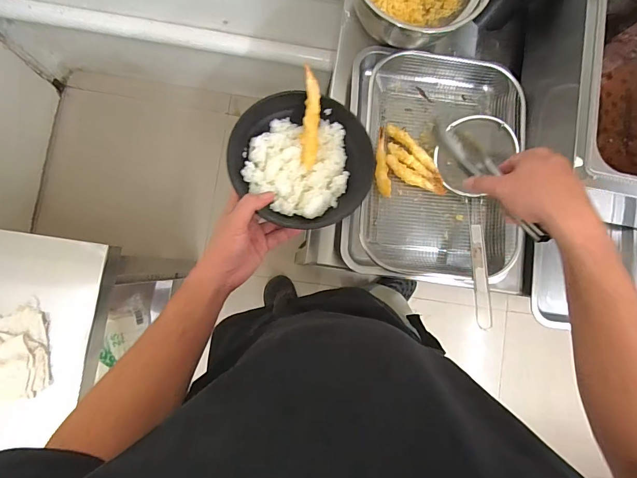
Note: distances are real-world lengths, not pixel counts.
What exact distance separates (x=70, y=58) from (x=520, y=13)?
128.7 cm

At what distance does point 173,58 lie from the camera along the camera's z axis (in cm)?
124.8

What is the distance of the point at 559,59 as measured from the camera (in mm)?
640

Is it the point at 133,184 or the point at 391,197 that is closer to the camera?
the point at 391,197

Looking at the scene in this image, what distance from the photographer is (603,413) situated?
32.9 cm

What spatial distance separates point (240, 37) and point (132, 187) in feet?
2.378

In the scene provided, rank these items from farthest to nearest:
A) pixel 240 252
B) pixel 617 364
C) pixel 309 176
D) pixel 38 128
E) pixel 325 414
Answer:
1. pixel 38 128
2. pixel 309 176
3. pixel 240 252
4. pixel 617 364
5. pixel 325 414

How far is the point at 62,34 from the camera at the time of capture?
114.0 cm

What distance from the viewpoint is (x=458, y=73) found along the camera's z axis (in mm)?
677

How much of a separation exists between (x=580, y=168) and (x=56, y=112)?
4.713 ft

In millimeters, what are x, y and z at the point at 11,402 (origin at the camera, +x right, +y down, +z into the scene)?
(-456, 242, 563)

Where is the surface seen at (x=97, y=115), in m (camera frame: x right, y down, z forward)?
(-0.754, -0.422, 1.292)

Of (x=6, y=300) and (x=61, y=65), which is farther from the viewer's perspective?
(x=61, y=65)

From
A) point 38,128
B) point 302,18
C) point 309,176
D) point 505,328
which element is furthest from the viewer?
point 505,328

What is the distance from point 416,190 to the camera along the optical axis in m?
0.662

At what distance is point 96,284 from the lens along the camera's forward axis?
0.600 meters

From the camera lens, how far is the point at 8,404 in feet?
1.847

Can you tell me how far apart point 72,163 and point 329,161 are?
1.173 meters

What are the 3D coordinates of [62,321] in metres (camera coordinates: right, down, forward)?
(-0.399, 0.128, 0.590)

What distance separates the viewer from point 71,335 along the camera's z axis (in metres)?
0.586

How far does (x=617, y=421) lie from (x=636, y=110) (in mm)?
603

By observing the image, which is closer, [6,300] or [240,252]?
[240,252]

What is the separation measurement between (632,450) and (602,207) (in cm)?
53.4
